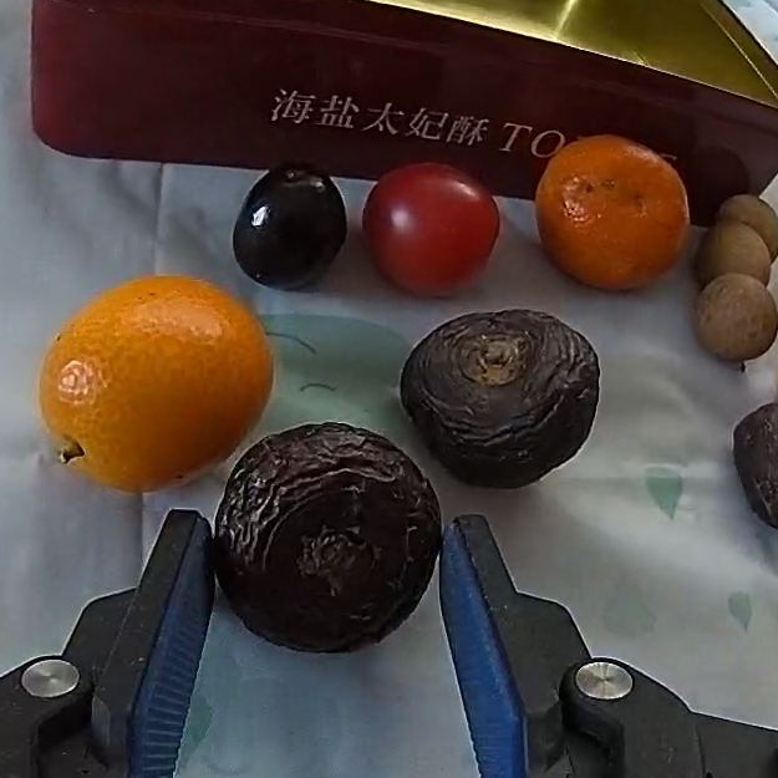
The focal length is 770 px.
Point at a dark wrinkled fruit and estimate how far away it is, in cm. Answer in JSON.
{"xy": [330, 527], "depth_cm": 10.9}
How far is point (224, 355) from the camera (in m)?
0.124
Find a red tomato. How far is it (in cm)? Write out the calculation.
Location: (427, 218)
Endpoints: (367, 198), (487, 258)
Apparent span = sqrt((487 - 367)^2 + (258 - 198)^2) = 134 px
Actual span: about 3.0 cm
Distance from the camera = focal length * actual span / apparent span = 770 * 3.0 / 134 = 17.2 cm
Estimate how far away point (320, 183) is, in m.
0.162
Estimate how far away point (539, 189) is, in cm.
19.2
